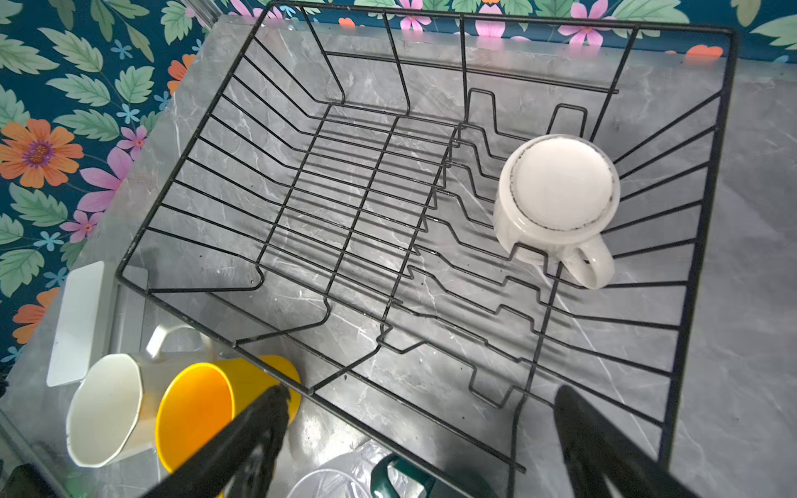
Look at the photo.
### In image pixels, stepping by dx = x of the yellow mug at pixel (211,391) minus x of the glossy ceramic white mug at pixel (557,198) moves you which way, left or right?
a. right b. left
b

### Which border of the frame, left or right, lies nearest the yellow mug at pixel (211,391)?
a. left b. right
a

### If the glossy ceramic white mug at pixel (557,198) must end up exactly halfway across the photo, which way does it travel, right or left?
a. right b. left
b

